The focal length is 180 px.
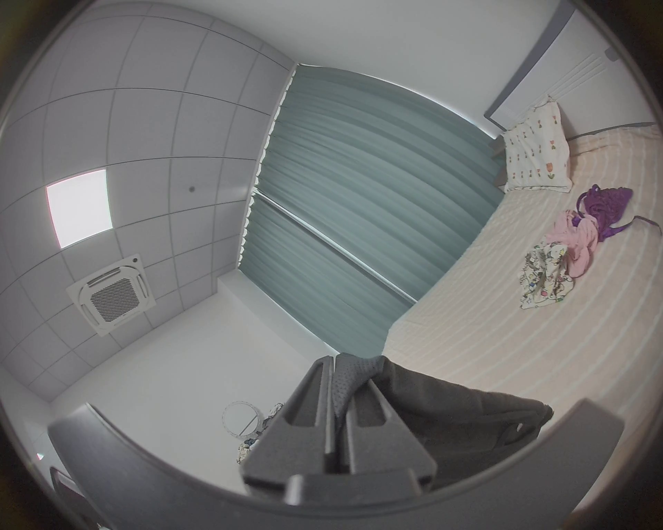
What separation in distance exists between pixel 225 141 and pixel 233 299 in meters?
2.39

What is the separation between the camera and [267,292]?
3045 millimetres

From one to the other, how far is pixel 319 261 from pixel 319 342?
1.42m

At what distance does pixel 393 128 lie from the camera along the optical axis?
1.38 metres

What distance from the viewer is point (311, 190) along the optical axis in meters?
1.99

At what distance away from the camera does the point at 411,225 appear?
1658mm

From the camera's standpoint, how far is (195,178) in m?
1.54

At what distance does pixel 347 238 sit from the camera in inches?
79.54

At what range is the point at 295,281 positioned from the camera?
8.643 ft

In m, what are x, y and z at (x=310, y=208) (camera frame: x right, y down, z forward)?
(-0.248, -0.685, 2.082)

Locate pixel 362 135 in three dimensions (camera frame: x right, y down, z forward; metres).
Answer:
(0.312, -1.292, 1.522)

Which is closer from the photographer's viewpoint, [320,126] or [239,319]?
[320,126]

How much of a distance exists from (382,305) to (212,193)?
2.50m

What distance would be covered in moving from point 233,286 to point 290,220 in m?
1.64

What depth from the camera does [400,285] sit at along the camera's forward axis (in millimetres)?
1939

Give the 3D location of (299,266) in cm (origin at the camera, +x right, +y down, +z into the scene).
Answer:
(-43.6, 1.1, 249.2)

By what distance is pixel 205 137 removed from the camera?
1.32 m

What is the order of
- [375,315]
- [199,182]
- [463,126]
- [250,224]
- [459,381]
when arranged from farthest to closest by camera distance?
[250,224]
[375,315]
[199,182]
[463,126]
[459,381]

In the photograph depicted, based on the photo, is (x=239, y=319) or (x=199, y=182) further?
(x=239, y=319)

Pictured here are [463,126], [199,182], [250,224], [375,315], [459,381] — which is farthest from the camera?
[250,224]

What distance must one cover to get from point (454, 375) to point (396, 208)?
4.892ft

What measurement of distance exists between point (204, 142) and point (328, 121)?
131.4 centimetres

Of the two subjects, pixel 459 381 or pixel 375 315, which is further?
pixel 375 315
